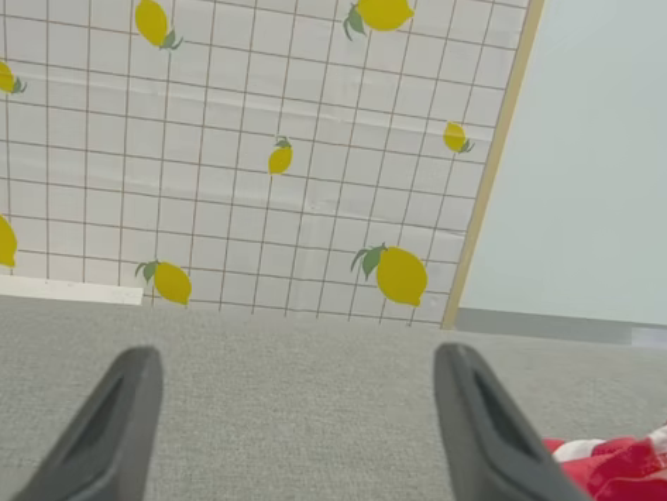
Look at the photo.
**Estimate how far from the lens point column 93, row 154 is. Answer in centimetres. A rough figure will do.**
Point column 93, row 154 sits about 89 centimetres away.

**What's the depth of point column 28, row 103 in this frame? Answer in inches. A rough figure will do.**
The camera is 34 inches from point column 28, row 103.

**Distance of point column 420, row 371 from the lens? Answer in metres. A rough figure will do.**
Point column 420, row 371 sits about 0.44 metres away.

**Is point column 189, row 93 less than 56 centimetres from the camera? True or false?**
false

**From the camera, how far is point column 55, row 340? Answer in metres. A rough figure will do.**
Its depth is about 0.39 metres.

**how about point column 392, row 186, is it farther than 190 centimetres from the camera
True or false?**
false

